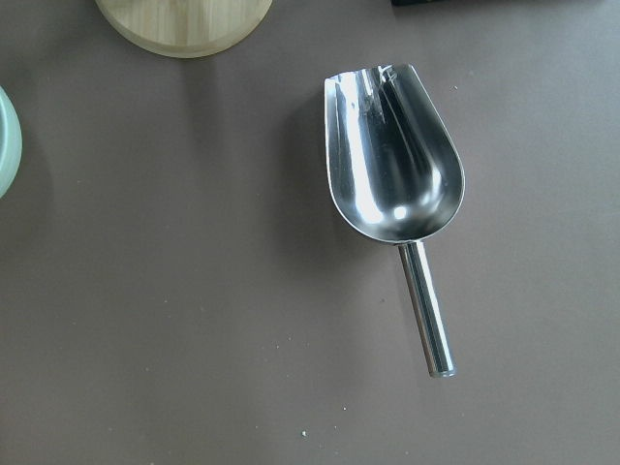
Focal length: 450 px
Please tell me the depth of the spot at column 184, row 370 as seen from the camera.
=> approximately 34.8 cm
How far is the spot at column 433, row 201 to the spot at column 537, row 343?
=> approximately 15.0 cm
Guess how far the spot at column 132, row 176 is from the lens.
=> approximately 35.1 cm
Please tell me the depth of the spot at column 433, row 201 as seen from the camera.
=> approximately 32.6 cm
Measure how far the spot at column 256, row 224 and the spot at column 132, row 428 are from each other.
=> approximately 18.4 cm
The spot at column 537, row 343 — depth?
=> approximately 36.1 cm
Give me the depth of the spot at column 132, row 428.
=> approximately 34.4 cm
i need the depth for the spot at column 300, row 153
=> approximately 35.8 cm
